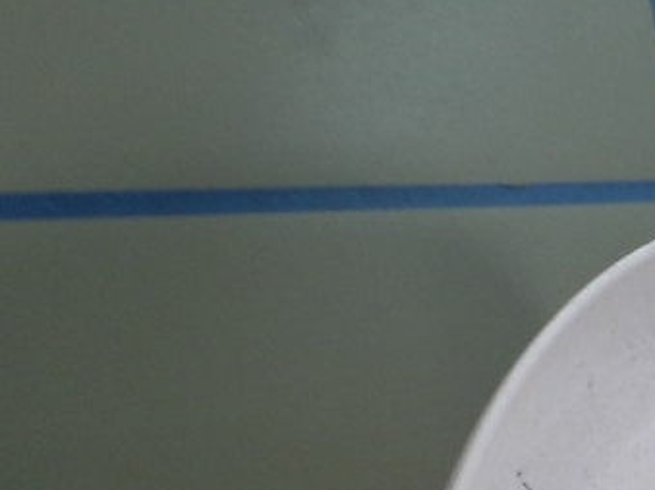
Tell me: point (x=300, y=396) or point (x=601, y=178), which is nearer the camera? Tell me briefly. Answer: Point (x=300, y=396) is nearer the lens.
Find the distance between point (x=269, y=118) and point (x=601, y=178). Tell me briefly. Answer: It comes to 0.149 m.
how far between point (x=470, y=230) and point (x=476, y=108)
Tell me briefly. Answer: Best guess: 0.055 m.
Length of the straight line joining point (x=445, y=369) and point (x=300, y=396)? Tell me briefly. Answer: Somewhere around 0.059 m.
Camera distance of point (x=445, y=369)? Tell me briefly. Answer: About 0.342 m from the camera.
